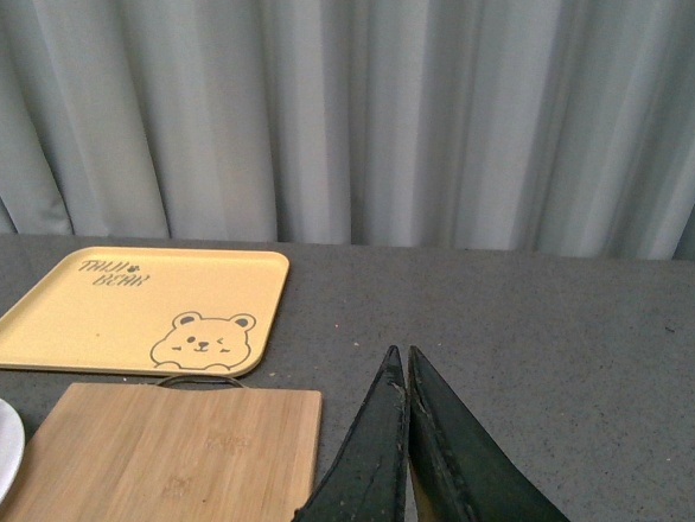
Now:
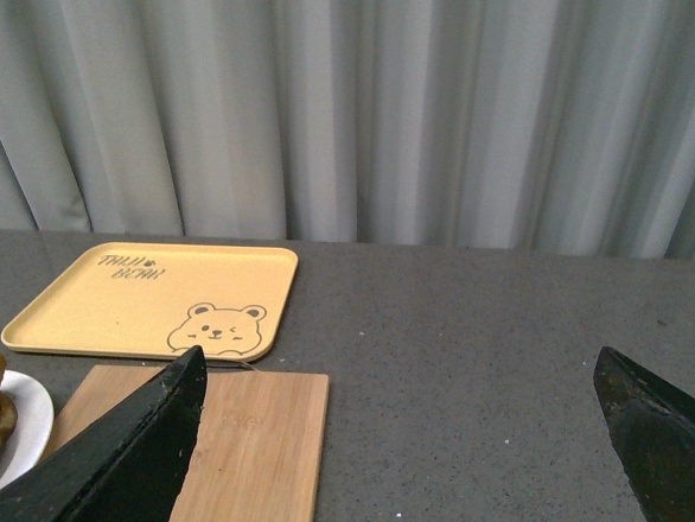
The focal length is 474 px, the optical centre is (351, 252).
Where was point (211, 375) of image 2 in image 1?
[196, 393]
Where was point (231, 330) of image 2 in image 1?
[219, 341]
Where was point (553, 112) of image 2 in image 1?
[555, 107]
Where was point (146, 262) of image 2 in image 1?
[129, 268]
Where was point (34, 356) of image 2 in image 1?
[8, 373]
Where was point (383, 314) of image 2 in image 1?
[379, 323]
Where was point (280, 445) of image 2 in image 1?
[269, 471]
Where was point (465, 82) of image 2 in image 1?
[463, 76]
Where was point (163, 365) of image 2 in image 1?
[145, 382]
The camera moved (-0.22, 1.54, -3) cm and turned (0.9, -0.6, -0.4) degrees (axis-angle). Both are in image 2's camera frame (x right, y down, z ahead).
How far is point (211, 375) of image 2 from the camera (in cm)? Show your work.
Same point in image 1: (196, 393)
Lens distortion: small
Corrected for the turn = (196, 393) rotated by (-0.9, 0.6, 0.4) degrees = (200, 400)
Disparity in y = 400 - 375 = 25 px
Pixels from centre = 400 - 252 = 148 px
Depth = (focal length × move down - pixels from centre × move ahead) / disparity = (474 × 1.54 - 148 × (-3)) / 25 = (729.96 - (-444)) / 25 = 1173.96 / 25 = 47.0 cm
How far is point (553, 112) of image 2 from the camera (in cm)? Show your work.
Same point in image 1: (555, 107)
Lens distortion: small
Corrected for the turn = (555, 107) rotated by (-0.9, 0.6, 0.4) degrees = (561, 116)
Disparity in x = 561 - 553 = 8 px, too small to triangulate
Estimated depth ≈ 64.6 cm
